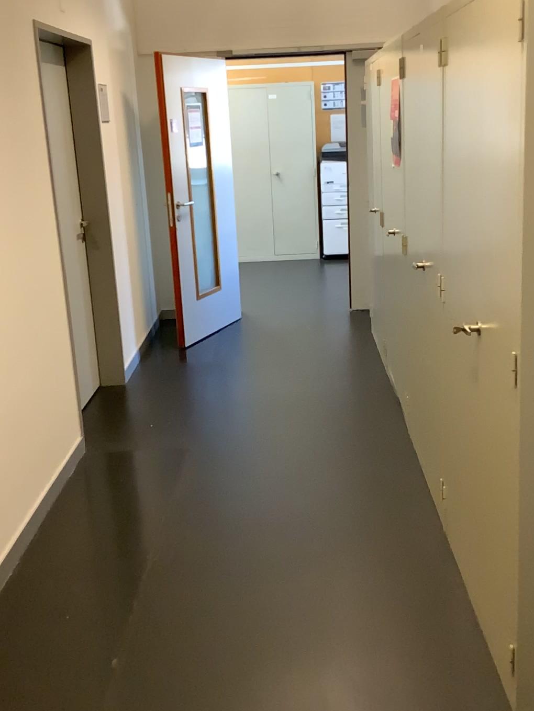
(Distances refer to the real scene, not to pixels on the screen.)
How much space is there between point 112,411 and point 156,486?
3.31ft

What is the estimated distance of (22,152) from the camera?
10.9ft

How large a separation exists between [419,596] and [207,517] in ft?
3.28

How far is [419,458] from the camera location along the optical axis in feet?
12.1

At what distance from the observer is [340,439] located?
13.8 feet

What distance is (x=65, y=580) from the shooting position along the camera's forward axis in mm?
3051

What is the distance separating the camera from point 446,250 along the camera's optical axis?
2801 mm

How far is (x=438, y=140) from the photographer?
2815mm

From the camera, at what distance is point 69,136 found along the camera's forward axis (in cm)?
455

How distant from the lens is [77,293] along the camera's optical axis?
444 cm

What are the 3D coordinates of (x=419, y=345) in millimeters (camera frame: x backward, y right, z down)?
(-3548, 651, -46)

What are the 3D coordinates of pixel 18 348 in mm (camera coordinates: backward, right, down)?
(-3236, -955, -27)

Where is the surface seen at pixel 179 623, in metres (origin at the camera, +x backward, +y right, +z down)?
(-2.75, -0.28, 0.87)

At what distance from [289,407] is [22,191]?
1976 millimetres

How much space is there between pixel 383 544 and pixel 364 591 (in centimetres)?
34

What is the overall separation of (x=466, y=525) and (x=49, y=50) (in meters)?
3.10

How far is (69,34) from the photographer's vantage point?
413 centimetres
